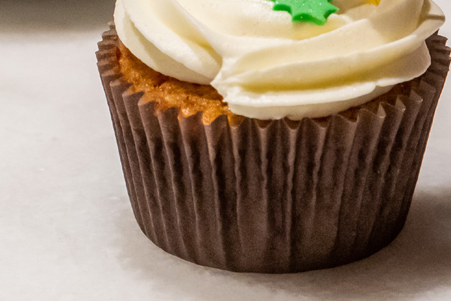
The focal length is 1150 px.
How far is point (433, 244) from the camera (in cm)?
23.8
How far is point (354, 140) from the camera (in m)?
0.220
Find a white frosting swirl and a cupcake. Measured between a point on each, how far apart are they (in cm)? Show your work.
White frosting swirl: at (278, 43), depth ≈ 21.4 cm
Cupcake: at (271, 92), depth ≈ 21.2 cm
Gap in the image plane ≈ 0.9 cm
Depth gap = 21.4 − 21.2 = 0.2 cm
Total distance = √(gap in the image plane² + depth gap²) = √(0.9² + 0.2²) = 0.9 cm
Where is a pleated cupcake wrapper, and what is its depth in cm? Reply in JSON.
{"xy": [271, 175], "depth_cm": 22.3}
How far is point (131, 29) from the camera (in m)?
0.228
